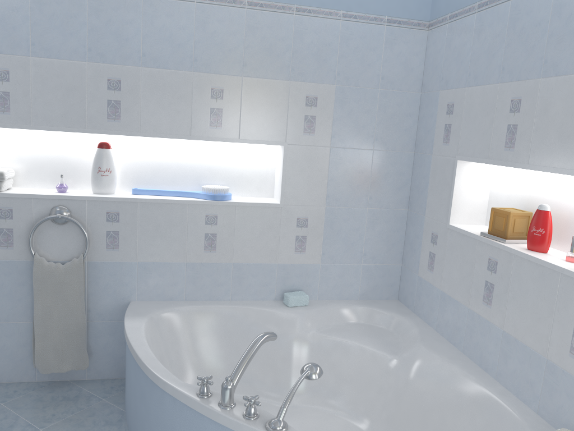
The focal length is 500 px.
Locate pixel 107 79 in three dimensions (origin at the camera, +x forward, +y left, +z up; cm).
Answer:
(245, 89, 67)

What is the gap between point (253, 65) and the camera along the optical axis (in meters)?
2.58

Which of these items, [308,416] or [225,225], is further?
[225,225]

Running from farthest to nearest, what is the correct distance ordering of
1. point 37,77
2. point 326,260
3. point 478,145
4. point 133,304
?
point 326,260
point 133,304
point 37,77
point 478,145

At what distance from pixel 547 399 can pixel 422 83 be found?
1.72 m

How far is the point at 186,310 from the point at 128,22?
4.87ft

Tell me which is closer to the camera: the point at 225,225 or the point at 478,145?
the point at 478,145

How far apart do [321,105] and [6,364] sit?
2.15 metres

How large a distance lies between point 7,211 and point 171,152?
865 mm

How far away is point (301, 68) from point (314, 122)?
0.29 meters

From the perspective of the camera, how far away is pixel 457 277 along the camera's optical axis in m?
2.38

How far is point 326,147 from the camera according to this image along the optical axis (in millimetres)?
2741

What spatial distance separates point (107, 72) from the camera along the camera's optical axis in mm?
2446

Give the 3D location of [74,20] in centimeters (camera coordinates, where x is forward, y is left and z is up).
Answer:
(238, 102, 93)

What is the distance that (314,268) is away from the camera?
9.37 ft

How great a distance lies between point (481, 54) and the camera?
224 cm

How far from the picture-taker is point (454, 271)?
2.40 meters

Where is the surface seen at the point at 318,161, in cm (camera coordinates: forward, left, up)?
(275, -17, 30)

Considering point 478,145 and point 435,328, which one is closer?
point 478,145

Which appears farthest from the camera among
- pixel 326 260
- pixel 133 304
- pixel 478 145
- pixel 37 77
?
pixel 326 260

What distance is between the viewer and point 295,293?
281 centimetres

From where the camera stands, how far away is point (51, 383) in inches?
104

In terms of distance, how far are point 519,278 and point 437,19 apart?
4.82 feet
